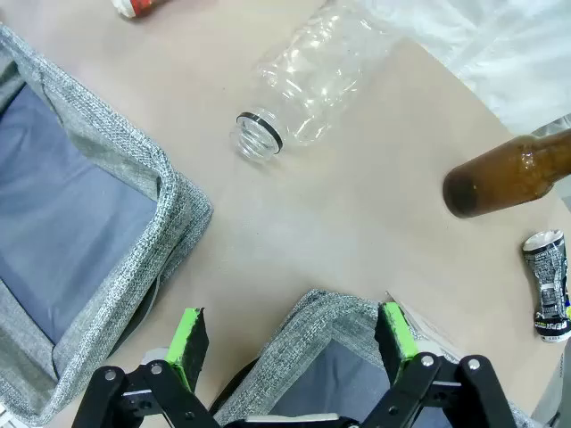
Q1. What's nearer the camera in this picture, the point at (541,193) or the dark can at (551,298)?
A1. The point at (541,193), it seems.

